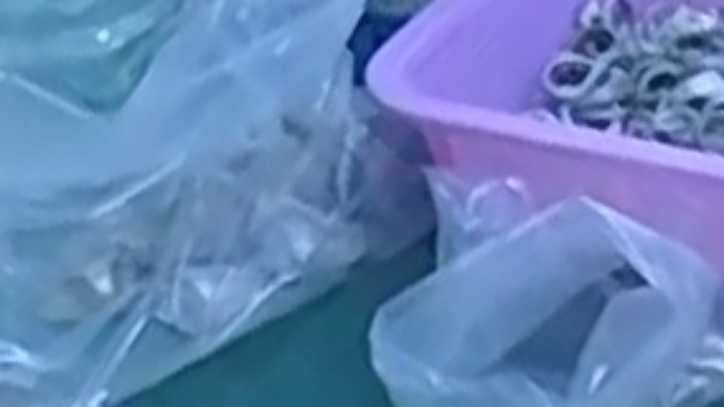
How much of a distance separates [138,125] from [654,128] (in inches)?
8.25

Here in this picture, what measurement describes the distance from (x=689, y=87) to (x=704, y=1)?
6.8cm

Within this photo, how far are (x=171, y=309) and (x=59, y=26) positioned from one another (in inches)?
6.07

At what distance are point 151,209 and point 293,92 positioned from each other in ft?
0.26

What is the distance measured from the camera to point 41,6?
70.1 centimetres

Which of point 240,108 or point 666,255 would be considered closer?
point 666,255

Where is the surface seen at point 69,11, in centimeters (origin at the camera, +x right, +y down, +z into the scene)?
(-12.6, -8.3, 70.4)

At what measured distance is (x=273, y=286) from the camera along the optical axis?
61.3 centimetres

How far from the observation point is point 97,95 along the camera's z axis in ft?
2.39

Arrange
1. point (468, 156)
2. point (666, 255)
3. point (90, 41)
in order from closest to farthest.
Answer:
point (666, 255) < point (468, 156) < point (90, 41)

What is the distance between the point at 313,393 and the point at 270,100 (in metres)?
0.12

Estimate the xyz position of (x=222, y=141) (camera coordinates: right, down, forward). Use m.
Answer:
(-0.055, -0.025, 0.641)

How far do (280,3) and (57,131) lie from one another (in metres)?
0.10

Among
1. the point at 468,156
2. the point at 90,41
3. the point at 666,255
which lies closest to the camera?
the point at 666,255

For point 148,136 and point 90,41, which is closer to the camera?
point 148,136

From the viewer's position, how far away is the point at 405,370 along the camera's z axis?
1.792 feet

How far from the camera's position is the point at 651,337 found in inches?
20.40

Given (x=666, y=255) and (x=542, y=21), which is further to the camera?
(x=542, y=21)

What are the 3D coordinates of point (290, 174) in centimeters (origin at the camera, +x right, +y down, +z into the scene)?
(-2.9, -1.2, 66.9)

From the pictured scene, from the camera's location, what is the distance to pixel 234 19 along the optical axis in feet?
2.06

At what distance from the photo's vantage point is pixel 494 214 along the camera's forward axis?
589mm

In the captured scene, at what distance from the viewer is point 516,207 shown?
585mm

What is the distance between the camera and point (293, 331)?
62.4cm
